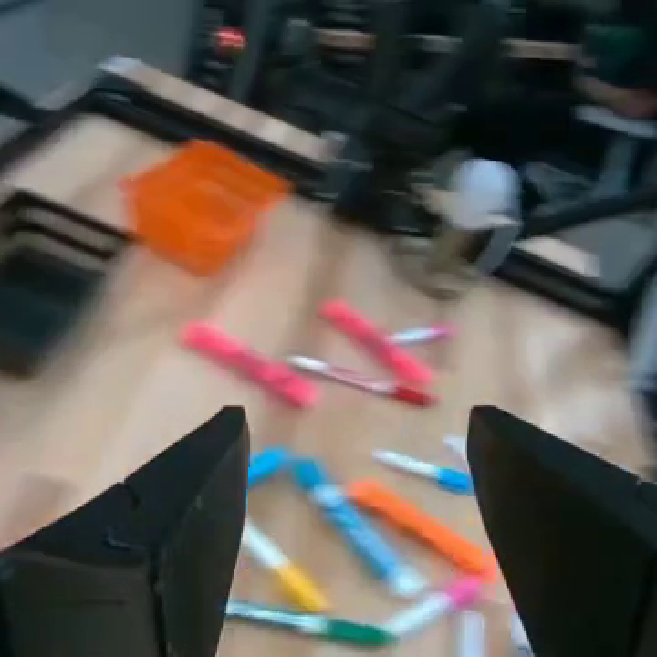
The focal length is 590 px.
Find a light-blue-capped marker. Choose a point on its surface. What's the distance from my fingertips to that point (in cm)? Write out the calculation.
Where the fingertips would meet: at (365, 438), depth ≈ 11.0 cm
Light-blue-capped marker: at (389, 568), depth ≈ 40.3 cm
Ahead = object depth - fingertip depth = 40.3 - 11.0 = 29.3 cm
Right of the fingertips ≈ 4.4 cm
Down from the fingertips ≈ 14.1 cm
Straight-line distance = sqrt(ahead^2 + right^2 + down^2) = sqrt(29.3^2 + 4.4^2 + 14.1^2) = 32.8 cm
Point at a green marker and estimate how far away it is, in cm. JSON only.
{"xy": [309, 623], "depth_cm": 36.4}
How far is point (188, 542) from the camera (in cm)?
6.9
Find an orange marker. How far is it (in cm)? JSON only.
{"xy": [376, 500], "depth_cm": 44.2}
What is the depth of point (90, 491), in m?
0.39
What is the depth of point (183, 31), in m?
3.39
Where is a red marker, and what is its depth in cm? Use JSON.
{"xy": [402, 393], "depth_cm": 54.5}
